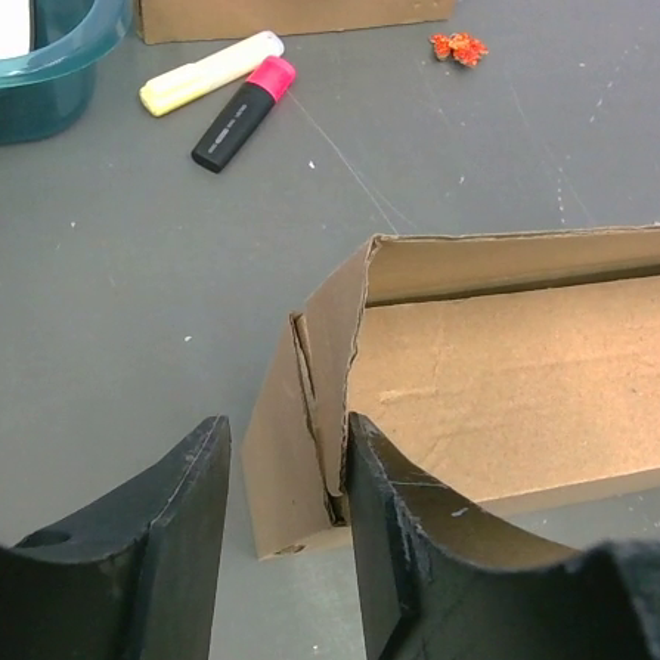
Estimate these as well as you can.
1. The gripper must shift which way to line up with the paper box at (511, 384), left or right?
Right.
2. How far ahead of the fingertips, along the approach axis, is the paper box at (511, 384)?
1.5 cm.
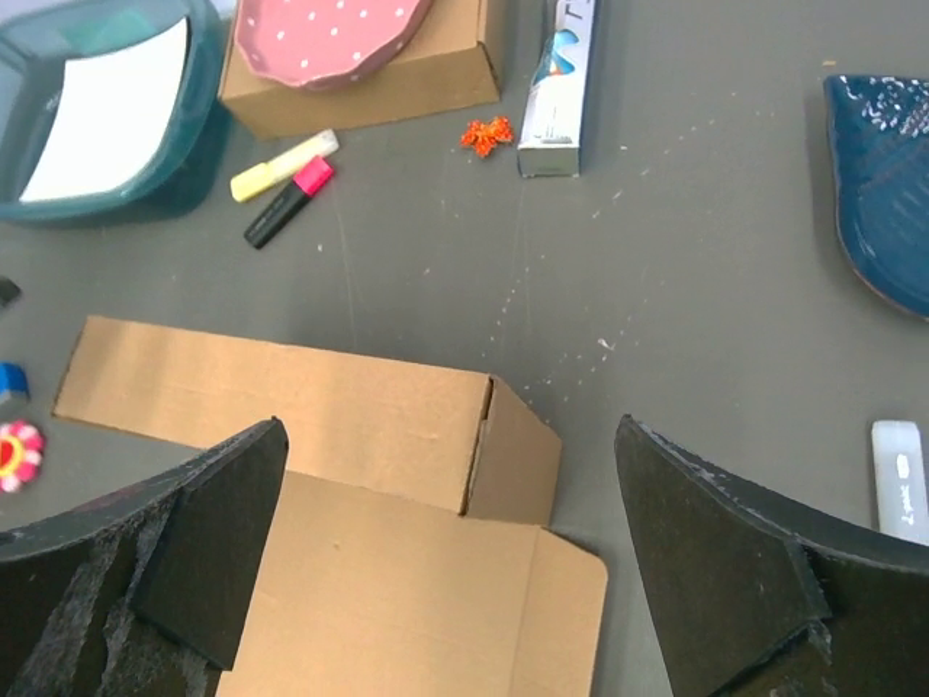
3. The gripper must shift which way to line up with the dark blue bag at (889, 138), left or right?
Right.
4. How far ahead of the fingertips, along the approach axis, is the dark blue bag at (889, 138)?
26.3 cm.
